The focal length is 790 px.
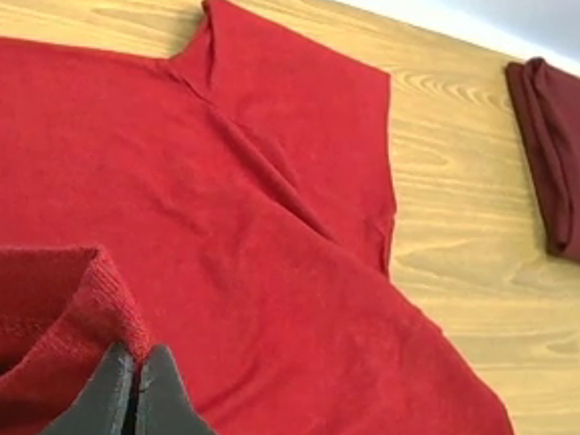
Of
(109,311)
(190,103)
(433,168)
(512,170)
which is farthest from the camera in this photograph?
(512,170)

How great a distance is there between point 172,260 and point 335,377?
143mm

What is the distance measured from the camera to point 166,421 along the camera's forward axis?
0.328 feet

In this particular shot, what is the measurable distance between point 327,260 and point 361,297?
38mm

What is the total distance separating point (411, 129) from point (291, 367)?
26.4 centimetres

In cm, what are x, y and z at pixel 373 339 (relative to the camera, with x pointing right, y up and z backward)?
(5.9, -8.9, -58.3)

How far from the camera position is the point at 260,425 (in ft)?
1.633

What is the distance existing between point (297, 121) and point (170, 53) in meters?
0.112

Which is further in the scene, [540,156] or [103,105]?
[540,156]

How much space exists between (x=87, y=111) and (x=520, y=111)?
45.4 cm

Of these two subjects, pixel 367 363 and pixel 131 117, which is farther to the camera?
pixel 367 363

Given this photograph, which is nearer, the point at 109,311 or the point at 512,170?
the point at 109,311

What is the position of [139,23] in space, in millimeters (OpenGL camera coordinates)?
(-107, 138, -561)

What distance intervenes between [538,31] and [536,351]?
343 millimetres

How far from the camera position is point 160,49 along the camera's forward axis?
56.2 centimetres

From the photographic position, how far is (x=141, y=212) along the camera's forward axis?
0.502m

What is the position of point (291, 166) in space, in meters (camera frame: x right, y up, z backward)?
(-0.001, 0.037, -0.593)

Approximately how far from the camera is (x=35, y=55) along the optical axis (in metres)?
0.495

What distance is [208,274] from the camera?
0.516 meters

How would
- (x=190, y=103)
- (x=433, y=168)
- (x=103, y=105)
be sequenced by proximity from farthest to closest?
1. (x=433, y=168)
2. (x=190, y=103)
3. (x=103, y=105)

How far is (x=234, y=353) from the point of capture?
1.657 feet

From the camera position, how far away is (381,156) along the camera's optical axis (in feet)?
2.160

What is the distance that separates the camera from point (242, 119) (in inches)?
22.91
